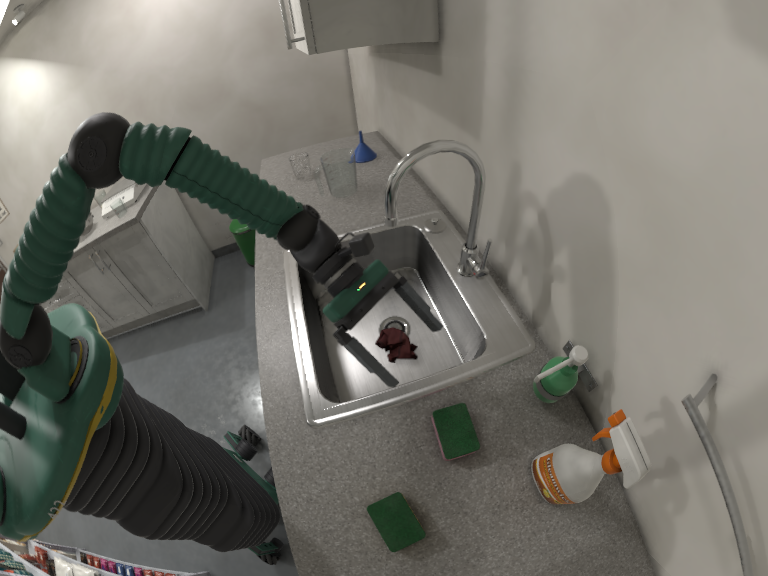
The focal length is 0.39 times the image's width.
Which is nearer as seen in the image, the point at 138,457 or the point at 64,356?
the point at 64,356

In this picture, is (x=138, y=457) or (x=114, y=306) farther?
(x=114, y=306)

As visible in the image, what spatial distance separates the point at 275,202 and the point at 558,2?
514 millimetres

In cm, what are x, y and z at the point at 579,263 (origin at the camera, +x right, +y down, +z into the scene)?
(33.3, -4.2, 43.3)

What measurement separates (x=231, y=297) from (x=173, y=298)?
43.8cm

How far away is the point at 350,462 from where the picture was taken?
47.6cm

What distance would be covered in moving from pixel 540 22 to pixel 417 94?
59.2cm

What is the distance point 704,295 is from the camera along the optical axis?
206mm

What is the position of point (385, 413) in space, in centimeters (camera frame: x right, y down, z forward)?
(0.3, 23.8, 53.4)

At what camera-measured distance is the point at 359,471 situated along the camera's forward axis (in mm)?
465

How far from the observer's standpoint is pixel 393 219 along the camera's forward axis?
543 millimetres

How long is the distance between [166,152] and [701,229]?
1.996ft

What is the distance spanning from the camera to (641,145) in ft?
0.80

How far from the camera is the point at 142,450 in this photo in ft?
1.42

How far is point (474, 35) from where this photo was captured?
447mm

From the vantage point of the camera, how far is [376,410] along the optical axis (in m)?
0.54

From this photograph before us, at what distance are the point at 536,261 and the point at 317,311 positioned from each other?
63.2cm

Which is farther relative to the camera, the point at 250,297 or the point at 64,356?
the point at 250,297

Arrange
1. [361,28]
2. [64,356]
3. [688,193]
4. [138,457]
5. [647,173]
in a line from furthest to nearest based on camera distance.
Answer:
[361,28] > [138,457] > [64,356] > [647,173] > [688,193]

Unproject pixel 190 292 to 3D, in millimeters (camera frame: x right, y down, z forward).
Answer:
(-1314, 31, 1738)

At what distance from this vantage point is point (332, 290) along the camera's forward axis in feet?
1.40

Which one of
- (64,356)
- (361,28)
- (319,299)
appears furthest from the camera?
(319,299)

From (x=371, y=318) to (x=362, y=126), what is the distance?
1.42 meters
